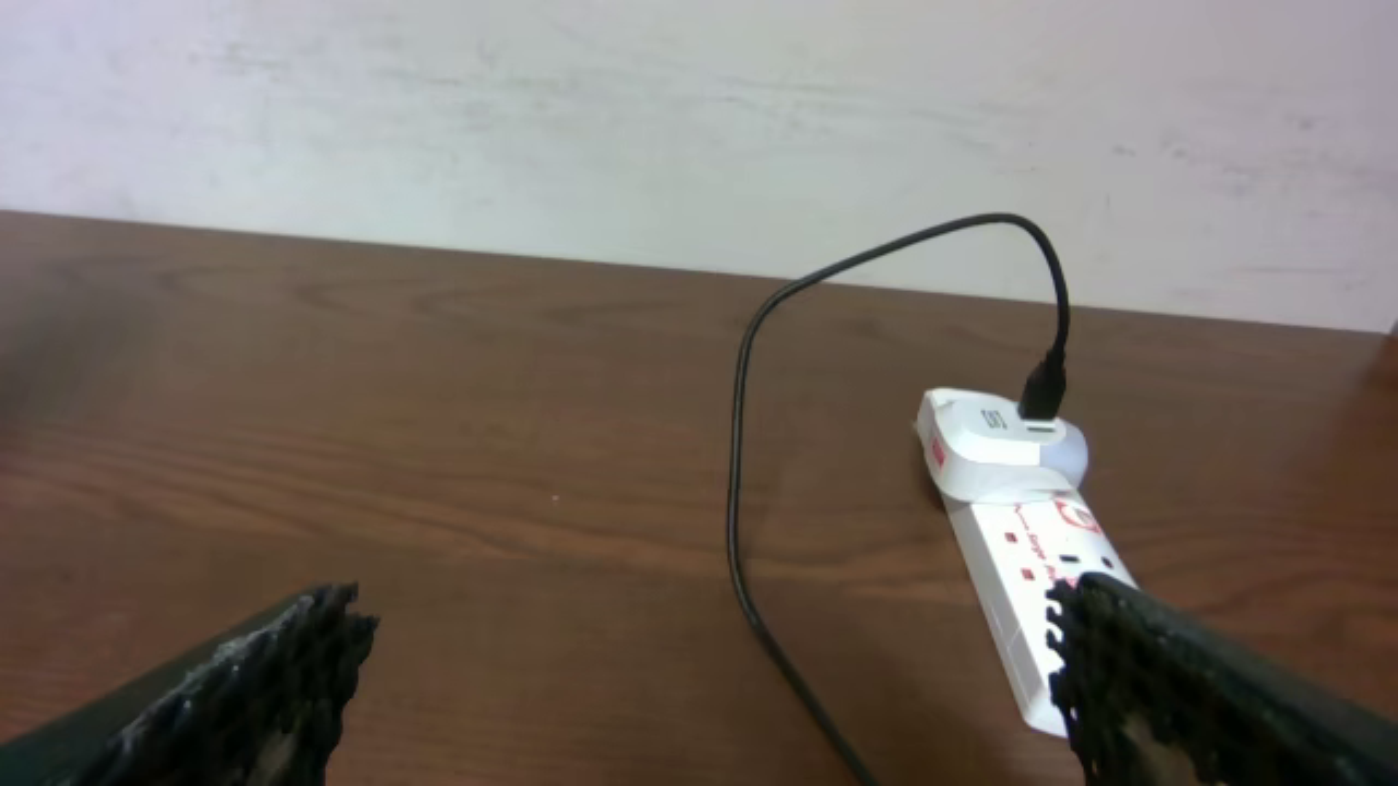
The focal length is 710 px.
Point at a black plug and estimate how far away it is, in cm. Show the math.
Location: (1045, 383)
Edge pixels: (1035, 420), (1056, 349)
Size in pixels = √((1056 − 1035)² + (420 − 349)²) = 74 px
Real size ≈ 3.5 cm
Distance = focal length × real size / size in pixels = 710 × 3.5 / 74 = 33.6 cm
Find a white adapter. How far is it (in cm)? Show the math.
Location: (1008, 461)
Edge pixels: (970, 573), (1097, 525)
Size in pixels = √((1097 − 970)² + (573 − 525)²) = 136 px
Real size ≈ 5.9 cm
Distance = focal length × real size / size in pixels = 710 × 5.9 / 136 = 30.8 cm
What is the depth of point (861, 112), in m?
0.54
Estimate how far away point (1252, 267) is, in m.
0.59
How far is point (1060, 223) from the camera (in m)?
0.58
